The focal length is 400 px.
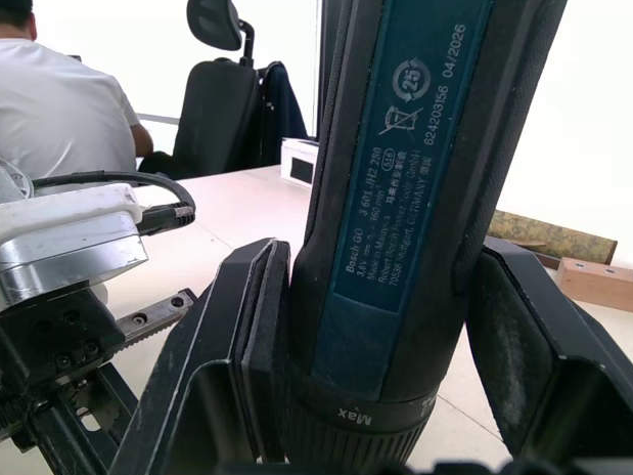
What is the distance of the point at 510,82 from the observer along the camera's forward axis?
0.062 metres

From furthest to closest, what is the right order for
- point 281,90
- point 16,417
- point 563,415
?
point 281,90 > point 16,417 > point 563,415

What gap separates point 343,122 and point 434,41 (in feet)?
0.061

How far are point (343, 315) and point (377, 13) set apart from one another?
0.053 m

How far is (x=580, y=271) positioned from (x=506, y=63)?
44.3 cm

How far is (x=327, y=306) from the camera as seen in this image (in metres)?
0.078

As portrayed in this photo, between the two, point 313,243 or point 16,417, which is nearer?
point 313,243

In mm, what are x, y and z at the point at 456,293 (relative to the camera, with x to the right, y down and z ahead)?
(26, 11, 75)

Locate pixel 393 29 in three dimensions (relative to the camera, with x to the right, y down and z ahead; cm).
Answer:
(1.2, -3.3, 6.2)

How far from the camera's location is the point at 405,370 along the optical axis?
0.080 meters

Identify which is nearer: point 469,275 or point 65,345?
point 469,275

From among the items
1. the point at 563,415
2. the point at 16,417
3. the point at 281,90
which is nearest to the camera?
the point at 563,415

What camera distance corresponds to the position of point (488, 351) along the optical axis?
0.247 feet

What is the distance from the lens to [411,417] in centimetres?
8.7

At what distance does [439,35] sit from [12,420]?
0.169 m

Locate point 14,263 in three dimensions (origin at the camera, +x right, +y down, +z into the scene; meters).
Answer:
(-0.076, 0.007, 0.099)

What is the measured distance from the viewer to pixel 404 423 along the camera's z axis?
8.7 cm

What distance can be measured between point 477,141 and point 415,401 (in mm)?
55

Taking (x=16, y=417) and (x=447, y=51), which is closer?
(x=447, y=51)

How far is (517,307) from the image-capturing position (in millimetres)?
65

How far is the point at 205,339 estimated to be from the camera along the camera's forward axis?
0.061m

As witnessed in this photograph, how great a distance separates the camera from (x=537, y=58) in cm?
6.1

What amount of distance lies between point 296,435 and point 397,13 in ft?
0.297
